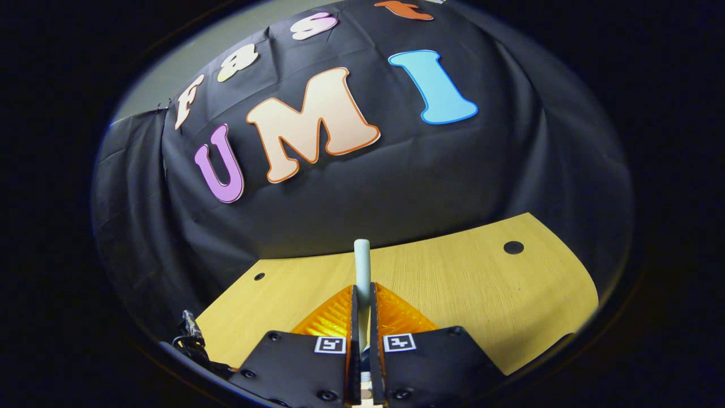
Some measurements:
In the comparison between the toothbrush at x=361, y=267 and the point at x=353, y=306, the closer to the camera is the point at x=353, y=306.
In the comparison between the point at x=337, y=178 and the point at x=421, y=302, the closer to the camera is the point at x=421, y=302.
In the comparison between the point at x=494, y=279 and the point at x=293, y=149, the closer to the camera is the point at x=494, y=279.
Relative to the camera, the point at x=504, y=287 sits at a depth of 24.7 cm.
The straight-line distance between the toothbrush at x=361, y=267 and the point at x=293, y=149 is 46.0 cm.
